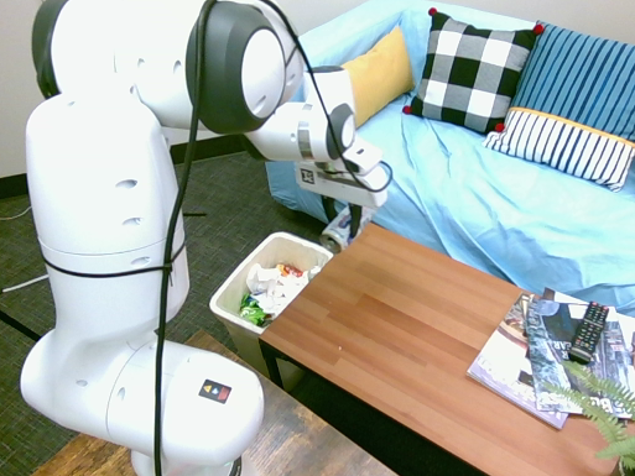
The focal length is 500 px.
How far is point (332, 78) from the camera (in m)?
0.816
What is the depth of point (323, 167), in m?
0.921
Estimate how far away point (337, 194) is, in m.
0.981
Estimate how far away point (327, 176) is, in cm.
97.1
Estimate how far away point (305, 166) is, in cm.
99.1
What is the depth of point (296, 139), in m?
0.788
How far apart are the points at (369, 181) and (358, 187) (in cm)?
4.0
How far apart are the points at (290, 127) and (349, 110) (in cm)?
10.5
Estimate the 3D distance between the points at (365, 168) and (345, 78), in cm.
15.7
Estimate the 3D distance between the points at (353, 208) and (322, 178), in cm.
8.5
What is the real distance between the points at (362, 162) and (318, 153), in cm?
11.4
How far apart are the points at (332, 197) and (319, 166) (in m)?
0.104
